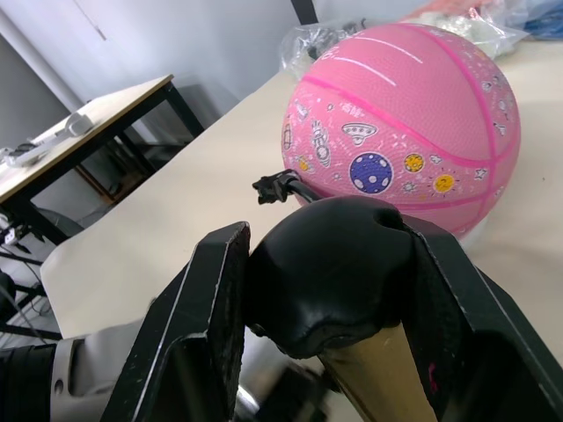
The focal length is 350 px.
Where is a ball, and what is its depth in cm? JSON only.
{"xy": [401, 118], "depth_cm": 20.0}
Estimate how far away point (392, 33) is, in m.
0.223
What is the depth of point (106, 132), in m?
1.313
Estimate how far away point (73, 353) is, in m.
0.227
